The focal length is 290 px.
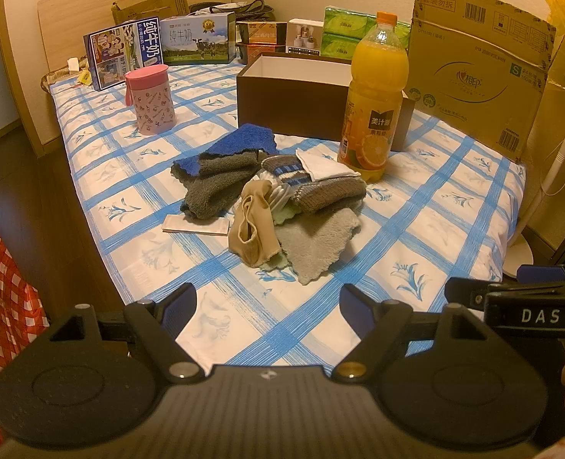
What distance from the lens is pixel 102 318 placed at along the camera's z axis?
0.081 m

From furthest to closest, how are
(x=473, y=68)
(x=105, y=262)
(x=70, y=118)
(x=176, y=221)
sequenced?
(x=70, y=118), (x=473, y=68), (x=176, y=221), (x=105, y=262)

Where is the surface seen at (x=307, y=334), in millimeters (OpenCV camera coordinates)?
(26, 107, 276)

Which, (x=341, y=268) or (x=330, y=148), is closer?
(x=341, y=268)

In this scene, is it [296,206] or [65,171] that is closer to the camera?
[296,206]

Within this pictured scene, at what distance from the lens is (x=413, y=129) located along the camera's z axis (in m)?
0.622

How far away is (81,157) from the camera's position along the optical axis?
483mm

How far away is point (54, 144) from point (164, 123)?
1.541 meters

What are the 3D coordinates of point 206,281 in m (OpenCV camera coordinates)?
(-0.085, 0.059, 0.313)

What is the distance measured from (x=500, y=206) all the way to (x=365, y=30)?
0.610m

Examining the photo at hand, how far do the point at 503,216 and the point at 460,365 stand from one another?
20.47 inches

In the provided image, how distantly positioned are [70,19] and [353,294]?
1.848 metres

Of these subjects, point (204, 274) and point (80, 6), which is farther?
point (80, 6)

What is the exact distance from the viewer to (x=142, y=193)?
1.340 feet

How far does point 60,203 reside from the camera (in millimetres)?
1149

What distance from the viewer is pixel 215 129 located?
556mm

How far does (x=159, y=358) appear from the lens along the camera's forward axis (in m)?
0.060

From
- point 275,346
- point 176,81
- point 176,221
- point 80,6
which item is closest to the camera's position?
point 275,346

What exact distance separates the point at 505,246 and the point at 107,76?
121.6cm

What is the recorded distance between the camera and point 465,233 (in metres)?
0.383

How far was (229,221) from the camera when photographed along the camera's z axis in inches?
14.82

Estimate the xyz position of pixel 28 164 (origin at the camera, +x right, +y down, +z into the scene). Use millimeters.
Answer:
(-1742, -431, 1348)

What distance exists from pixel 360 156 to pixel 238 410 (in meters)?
0.432
